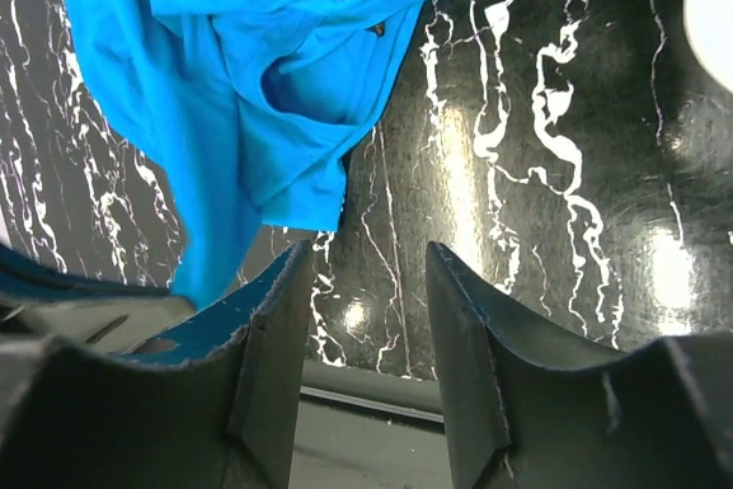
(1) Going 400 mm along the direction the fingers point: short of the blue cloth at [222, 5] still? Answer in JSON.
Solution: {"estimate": false}
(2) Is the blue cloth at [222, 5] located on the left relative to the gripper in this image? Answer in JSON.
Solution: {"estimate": true}
